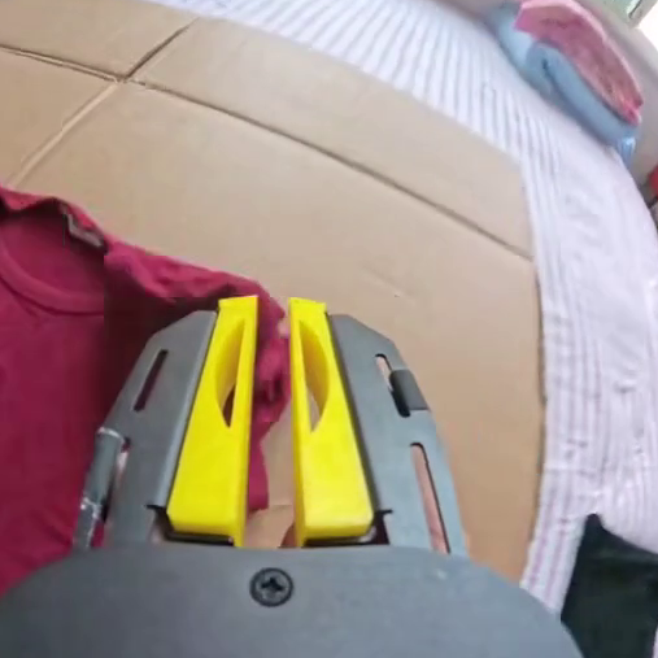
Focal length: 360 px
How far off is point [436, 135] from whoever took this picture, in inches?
22.1

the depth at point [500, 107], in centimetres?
76.6

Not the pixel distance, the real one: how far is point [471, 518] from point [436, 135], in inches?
22.3

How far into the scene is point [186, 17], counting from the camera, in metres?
0.456

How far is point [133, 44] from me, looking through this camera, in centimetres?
38.7

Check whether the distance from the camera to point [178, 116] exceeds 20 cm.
yes

